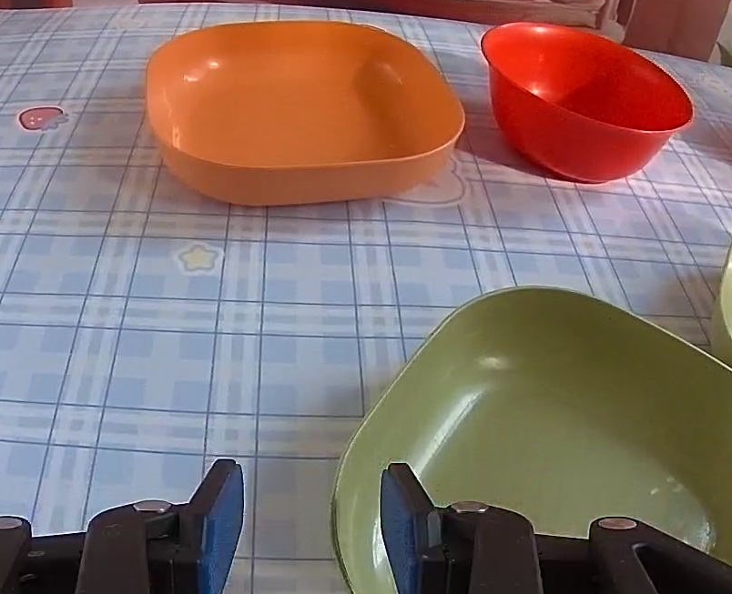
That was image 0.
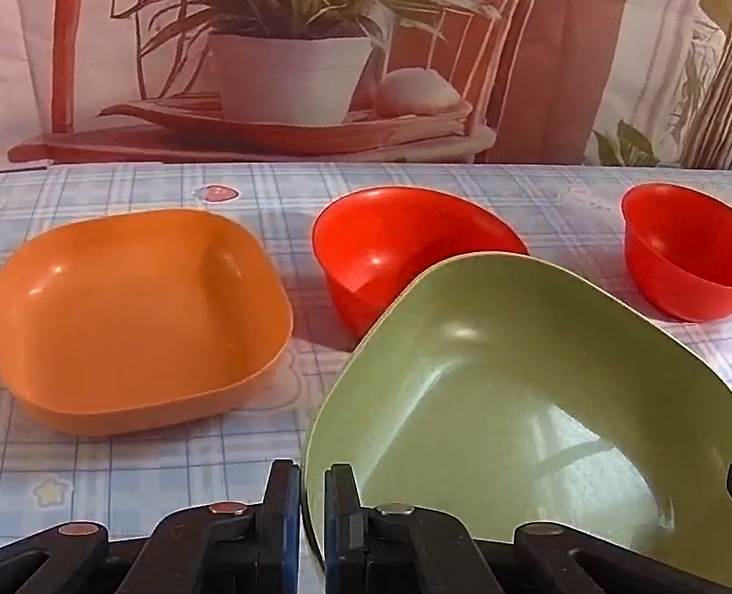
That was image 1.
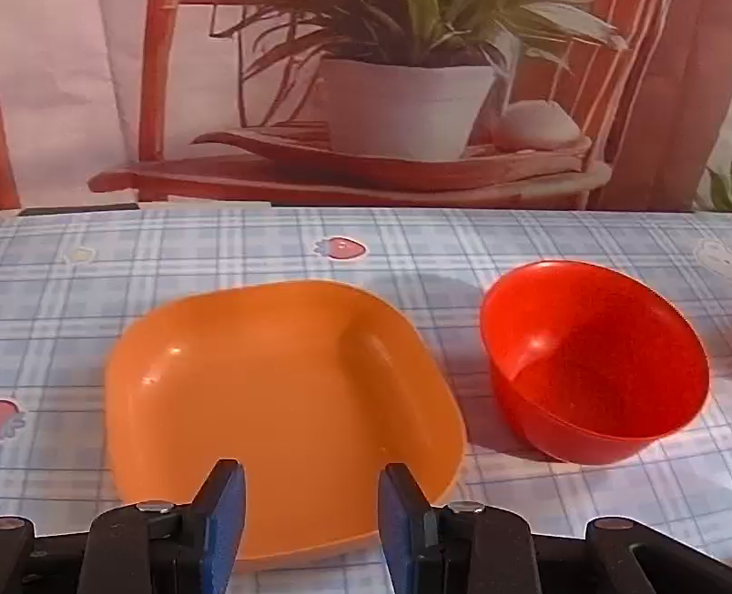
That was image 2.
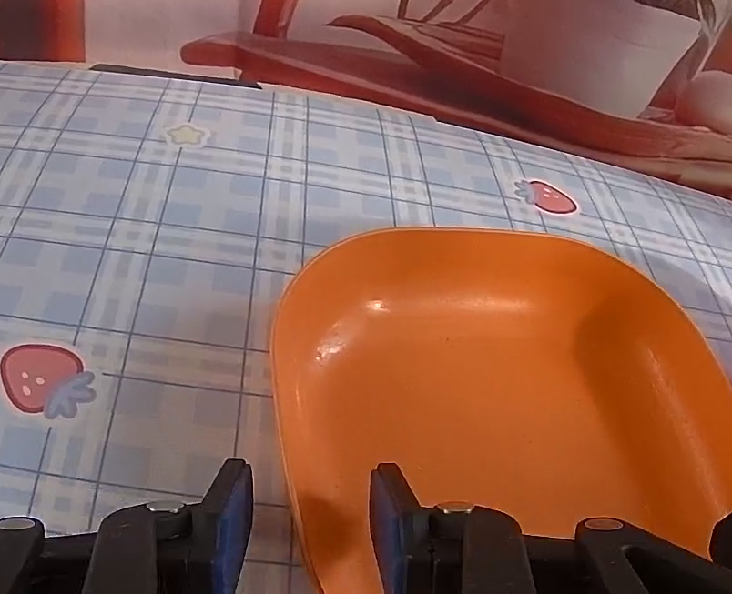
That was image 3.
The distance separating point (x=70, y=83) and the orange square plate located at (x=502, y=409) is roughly 244 mm.
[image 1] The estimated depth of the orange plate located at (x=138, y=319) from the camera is 356 mm.
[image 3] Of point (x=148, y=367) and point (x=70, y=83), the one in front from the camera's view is point (x=148, y=367).
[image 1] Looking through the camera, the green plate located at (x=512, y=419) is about 205 mm away.
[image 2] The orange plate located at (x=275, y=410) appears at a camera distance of 319 mm.
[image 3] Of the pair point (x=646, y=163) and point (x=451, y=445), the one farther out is point (x=646, y=163).
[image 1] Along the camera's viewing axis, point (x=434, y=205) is 400 mm out.
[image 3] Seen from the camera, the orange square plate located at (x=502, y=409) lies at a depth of 201 mm.
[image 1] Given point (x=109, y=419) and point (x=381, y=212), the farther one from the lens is point (x=381, y=212).
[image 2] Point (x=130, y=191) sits 543 mm from the camera.
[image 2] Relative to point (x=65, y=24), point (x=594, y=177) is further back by 194 mm.
